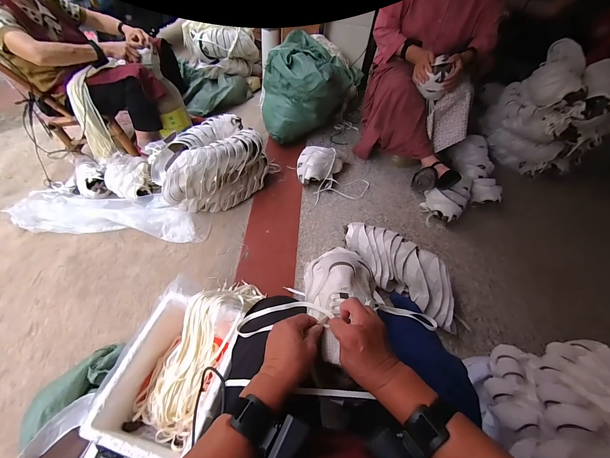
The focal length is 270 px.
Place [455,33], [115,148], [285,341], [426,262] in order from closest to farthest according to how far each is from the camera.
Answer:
[285,341]
[426,262]
[455,33]
[115,148]

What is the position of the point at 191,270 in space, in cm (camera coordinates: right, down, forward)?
(-42.9, 15.7, 100.1)

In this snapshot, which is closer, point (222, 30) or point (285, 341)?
point (285, 341)

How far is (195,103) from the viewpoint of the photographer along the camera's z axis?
5.623 feet

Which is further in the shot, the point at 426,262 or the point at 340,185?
the point at 340,185

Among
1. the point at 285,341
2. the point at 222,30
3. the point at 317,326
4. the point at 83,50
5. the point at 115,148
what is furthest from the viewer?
the point at 222,30

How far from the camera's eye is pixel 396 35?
3.752 ft

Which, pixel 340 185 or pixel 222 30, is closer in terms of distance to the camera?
pixel 340 185

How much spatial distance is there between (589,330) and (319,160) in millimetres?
1169

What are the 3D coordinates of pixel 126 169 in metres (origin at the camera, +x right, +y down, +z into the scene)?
(-0.770, -0.255, 1.144)

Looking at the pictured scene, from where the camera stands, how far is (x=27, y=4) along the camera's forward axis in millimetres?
1015

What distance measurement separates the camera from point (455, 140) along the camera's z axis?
1159mm

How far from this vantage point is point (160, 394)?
0.661 m

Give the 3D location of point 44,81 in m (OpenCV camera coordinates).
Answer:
(-1.075, -0.609, 1.099)

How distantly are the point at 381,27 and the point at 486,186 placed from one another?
0.837 metres

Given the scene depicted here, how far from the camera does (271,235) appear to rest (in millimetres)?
1067

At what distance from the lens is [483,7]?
1102mm

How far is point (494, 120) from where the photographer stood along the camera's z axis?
1.421 m

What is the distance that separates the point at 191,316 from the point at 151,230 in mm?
523

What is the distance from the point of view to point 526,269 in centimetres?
108.3

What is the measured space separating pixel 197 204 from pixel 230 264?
0.302 m

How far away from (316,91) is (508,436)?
1340mm

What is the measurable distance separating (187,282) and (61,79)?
42.10 inches
